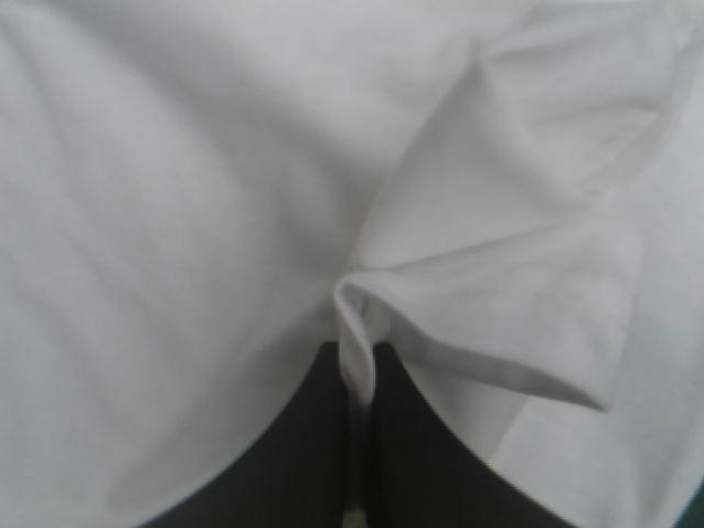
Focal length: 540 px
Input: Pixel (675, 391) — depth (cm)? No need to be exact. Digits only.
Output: 14
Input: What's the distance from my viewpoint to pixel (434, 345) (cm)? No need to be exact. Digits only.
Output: 15
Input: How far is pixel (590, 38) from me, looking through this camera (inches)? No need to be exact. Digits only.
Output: 5
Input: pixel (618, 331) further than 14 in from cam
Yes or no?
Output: No
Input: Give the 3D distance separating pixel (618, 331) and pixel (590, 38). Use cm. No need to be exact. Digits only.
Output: 7
